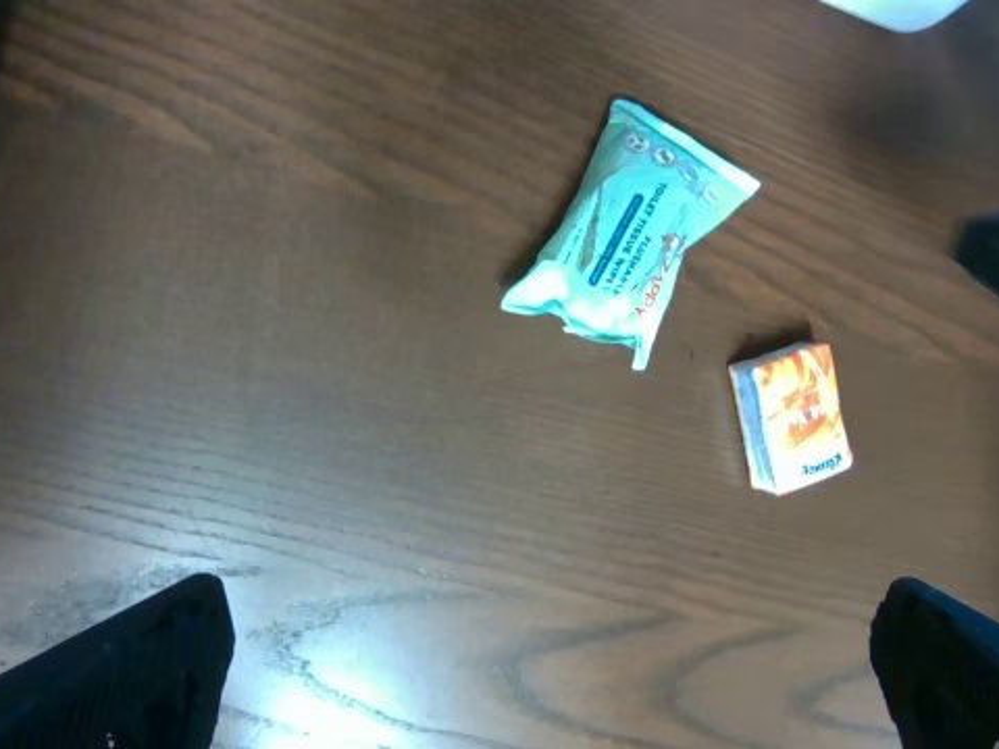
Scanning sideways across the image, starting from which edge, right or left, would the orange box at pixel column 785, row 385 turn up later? left
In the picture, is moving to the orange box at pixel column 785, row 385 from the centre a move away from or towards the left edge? away from
